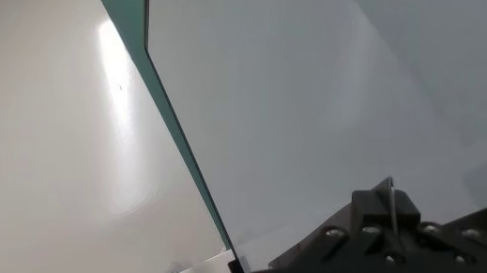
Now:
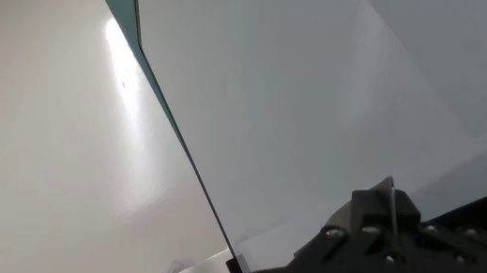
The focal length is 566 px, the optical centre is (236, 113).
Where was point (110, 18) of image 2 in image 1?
[106, 20]
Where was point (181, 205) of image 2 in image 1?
[177, 207]
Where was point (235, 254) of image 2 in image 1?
[237, 255]
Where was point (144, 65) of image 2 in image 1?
[140, 68]
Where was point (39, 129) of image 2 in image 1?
[36, 129]
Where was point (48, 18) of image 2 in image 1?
[45, 18]
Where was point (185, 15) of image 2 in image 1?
[204, 15]
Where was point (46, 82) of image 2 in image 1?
[43, 82]
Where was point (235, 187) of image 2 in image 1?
[246, 185]
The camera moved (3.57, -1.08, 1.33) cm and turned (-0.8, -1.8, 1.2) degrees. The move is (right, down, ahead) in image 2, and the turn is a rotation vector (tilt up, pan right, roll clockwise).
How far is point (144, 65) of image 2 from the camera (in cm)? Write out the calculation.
Same point in image 1: (140, 68)
Lens distortion: small
Without the rotation = (140, 68) rotated by (0.8, 1.8, -1.2) degrees = (157, 62)
Parallax in x = 157 - 144 = 13 px
Pixels from centre = 157 - 236 = -79 px
Depth = (focal length * move right - pixels from centre * move ahead) / parallax = (566 * 3.57 - (-79) * 1.33) / 13 = (2020.62 - (-105.07)) / 13 = 2125.69 / 13 = 163.5 cm
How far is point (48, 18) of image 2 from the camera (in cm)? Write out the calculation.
Same point in image 1: (45, 18)
Lens distortion: small
Without the rotation = (45, 18) rotated by (0.8, 1.8, -1.2) degrees = (62, 15)
Parallax in x = 62 - 48 = 14 px
Pixels from centre = 62 - 236 = -174 px
Depth = (focal length * move right - pixels from centre * move ahead) / parallax = (566 * 3.57 - (-174) * 1.33) / 14 = (2020.62 - (-231.42)) / 14 = 2252.04 / 14 = 160.9 cm
